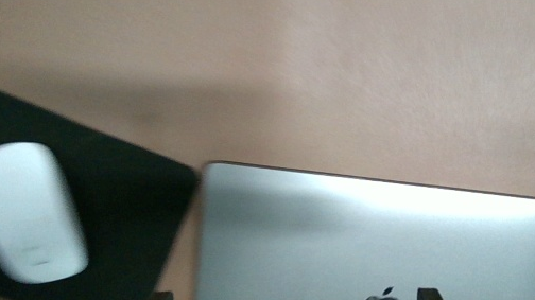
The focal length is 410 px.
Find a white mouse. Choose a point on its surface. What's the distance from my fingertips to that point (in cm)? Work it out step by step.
Where the fingertips would meet: pixel (298, 298), depth ~ 16.4 cm
White mouse: pixel (33, 227), depth ~ 30.4 cm
Ahead = object depth - fingertip depth = 30.4 - 16.4 = 14.0 cm
Right of the fingertips ~ -20.7 cm
Down from the fingertips ~ 0.1 cm
Straight-line distance = sqrt(ahead**2 + right**2 + down**2) = sqrt(14.0**2 + (-20.7)**2 + 0.1**2) = 25.0 cm
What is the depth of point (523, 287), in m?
0.352
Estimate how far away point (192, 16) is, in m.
0.312
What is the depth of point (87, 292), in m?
0.338
